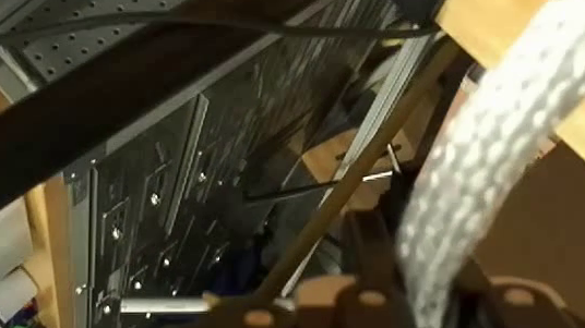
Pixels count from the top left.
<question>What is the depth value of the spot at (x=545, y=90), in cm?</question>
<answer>13.1 cm.</answer>
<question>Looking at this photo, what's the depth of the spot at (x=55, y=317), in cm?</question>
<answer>161.2 cm.</answer>
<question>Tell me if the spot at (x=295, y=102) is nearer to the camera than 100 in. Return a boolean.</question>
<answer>True</answer>
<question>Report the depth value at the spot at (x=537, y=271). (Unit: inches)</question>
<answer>30.4 in.</answer>
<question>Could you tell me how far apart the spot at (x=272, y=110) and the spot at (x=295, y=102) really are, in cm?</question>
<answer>9.4 cm.</answer>
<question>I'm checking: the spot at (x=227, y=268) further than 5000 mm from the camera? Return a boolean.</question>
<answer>False</answer>
